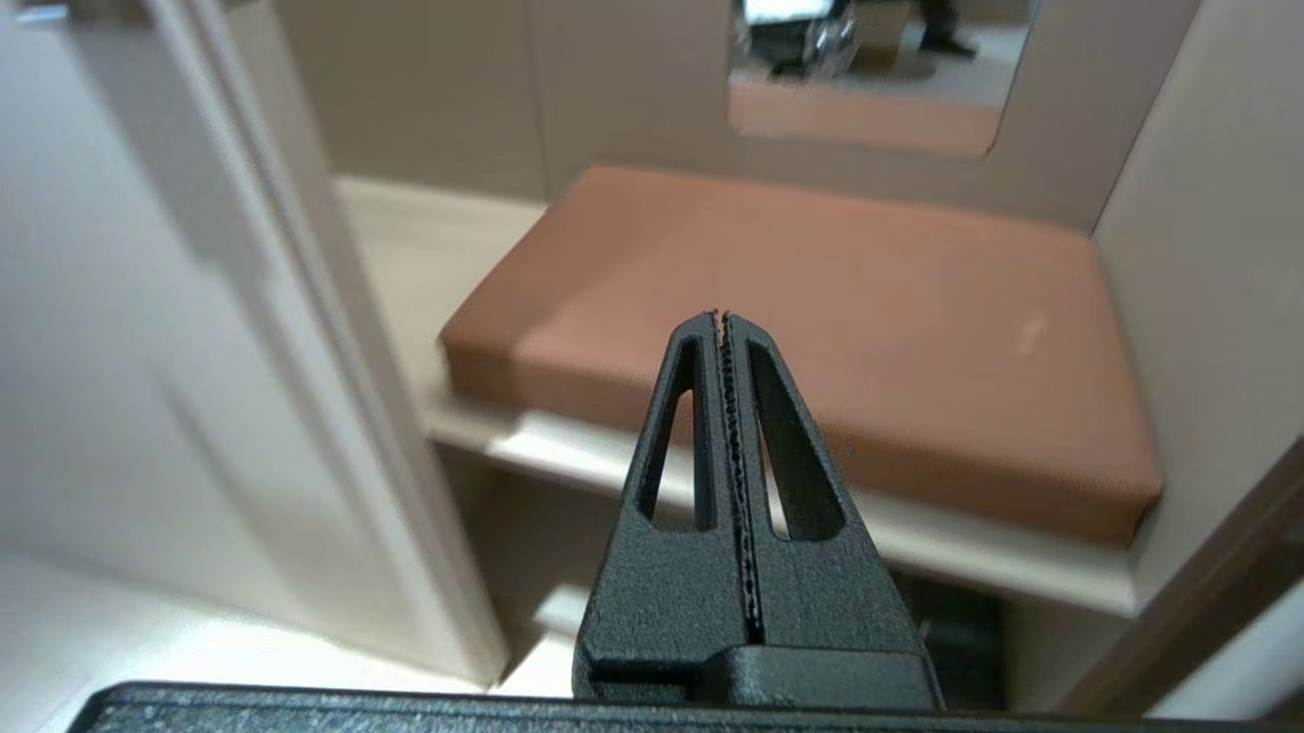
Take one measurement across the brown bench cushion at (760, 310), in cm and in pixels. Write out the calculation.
Actual size ≈ 66.4 cm
Endpoints: (510, 252), (1137, 399)
Size in pixels = √((1137 − 510)² + (399 − 252)²) = 644 px
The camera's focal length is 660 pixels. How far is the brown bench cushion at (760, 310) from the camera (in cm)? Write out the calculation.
Distance from the camera = focal length × actual size ÷ size in pixels = 660 × 66.4 ÷ 644 = 68.0 cm
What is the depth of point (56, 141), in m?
0.445
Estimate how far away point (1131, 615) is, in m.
0.537
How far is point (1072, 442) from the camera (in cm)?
55.7
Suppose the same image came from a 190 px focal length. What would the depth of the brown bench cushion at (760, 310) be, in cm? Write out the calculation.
Distance from the camera = focal length × actual size ÷ size in pixels = 190 × 66.4 ÷ 644 = 19.6 cm
